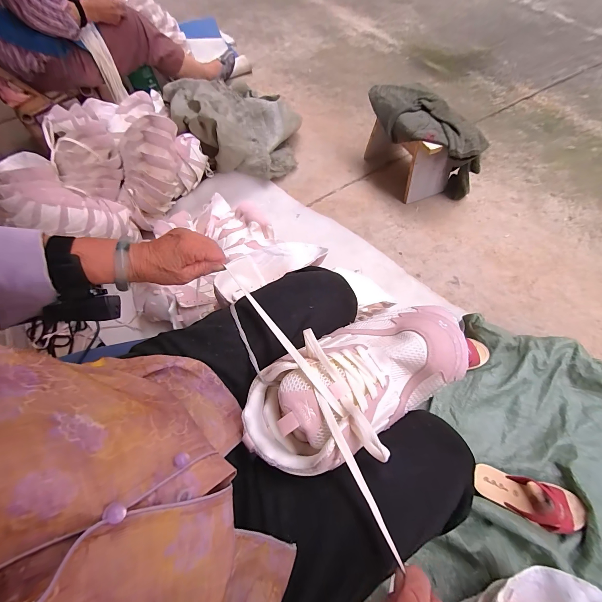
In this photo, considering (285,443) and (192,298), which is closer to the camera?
(285,443)

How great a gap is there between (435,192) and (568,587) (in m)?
1.05

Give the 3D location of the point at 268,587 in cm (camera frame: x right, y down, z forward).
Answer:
(-2.9, 25.5, 25.3)

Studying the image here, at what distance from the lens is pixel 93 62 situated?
40.05 inches

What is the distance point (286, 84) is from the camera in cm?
143.7

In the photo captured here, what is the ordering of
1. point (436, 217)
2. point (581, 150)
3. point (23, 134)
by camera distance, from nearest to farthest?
1. point (436, 217)
2. point (581, 150)
3. point (23, 134)

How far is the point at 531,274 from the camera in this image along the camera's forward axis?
0.89 metres

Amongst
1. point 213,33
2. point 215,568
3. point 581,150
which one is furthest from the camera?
point 213,33

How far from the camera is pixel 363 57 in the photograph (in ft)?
5.14

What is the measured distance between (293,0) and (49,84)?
1865 millimetres

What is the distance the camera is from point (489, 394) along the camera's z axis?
2.312 ft

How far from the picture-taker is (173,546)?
18.3 centimetres

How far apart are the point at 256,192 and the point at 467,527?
43.92 inches

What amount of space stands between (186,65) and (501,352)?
1653 millimetres

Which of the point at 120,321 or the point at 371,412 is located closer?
the point at 371,412

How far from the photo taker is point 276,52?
63.12 inches

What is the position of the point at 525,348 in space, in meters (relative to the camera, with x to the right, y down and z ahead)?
(0.587, 0.124, 0.743)

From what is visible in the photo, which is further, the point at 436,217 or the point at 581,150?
the point at 581,150

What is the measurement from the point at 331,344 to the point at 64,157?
3.168 ft

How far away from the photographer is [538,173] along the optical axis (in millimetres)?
1107

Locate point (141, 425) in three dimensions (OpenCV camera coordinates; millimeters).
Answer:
(-116, 90, 206)

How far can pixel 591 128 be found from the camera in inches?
48.25

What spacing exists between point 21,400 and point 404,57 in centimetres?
207.6
